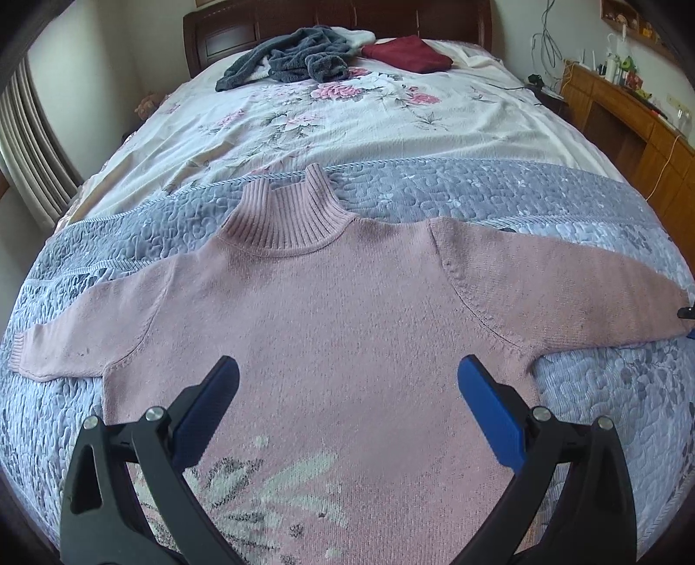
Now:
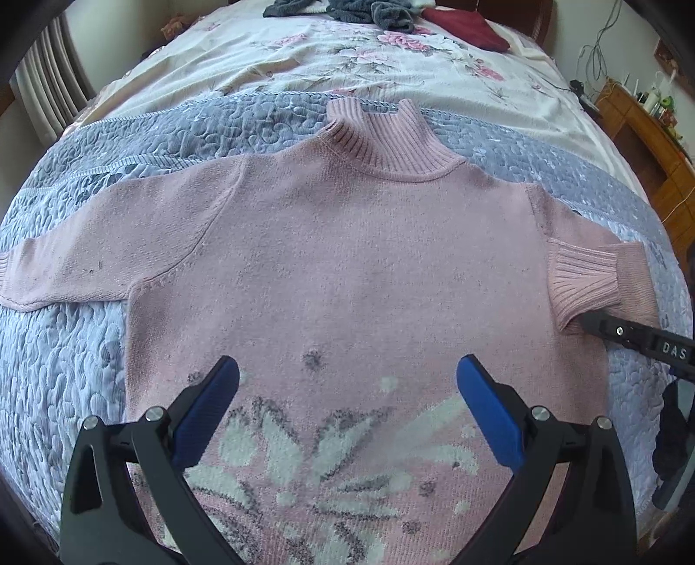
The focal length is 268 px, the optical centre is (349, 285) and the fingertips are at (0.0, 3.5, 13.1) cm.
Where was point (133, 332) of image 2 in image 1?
[106, 399]
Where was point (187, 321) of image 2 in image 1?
[139, 392]
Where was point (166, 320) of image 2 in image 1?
[126, 391]
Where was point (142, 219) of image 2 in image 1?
[112, 315]
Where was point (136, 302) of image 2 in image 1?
[107, 378]
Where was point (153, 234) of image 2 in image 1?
[119, 327]
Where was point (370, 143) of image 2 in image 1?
[266, 225]
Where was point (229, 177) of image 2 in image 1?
[165, 277]
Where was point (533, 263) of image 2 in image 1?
[432, 310]
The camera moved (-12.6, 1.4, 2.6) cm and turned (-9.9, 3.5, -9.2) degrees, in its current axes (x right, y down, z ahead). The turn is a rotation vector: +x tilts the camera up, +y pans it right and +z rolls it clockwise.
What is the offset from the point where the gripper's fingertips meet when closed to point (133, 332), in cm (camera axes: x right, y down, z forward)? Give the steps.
In image 1: (106, 399)
Lens distortion: too large to triangulate
Depth ≈ 15.6 cm
Right of the camera ≈ -16.9 cm
Down from the camera ≈ 3.7 cm
Offset = (right, down, depth) - fingertips = (-16.9, 3.7, 15.6) - (0.0, 3.5, 13.1) = (-16.9, 0.2, 2.5) cm
Between the fingers? no
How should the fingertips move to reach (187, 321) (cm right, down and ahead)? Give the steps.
In image 1: (139, 392)
Lens distortion: too large to triangulate
Depth ≈ 17.4 cm
Right of the camera ≈ -12.2 cm
Down from the camera ≈ 2.7 cm
Offset = (right, down, depth) - fingertips = (-12.2, 2.7, 17.4) - (0.0, 3.5, 13.1) = (-12.2, -0.8, 4.3) cm
Between the fingers? no
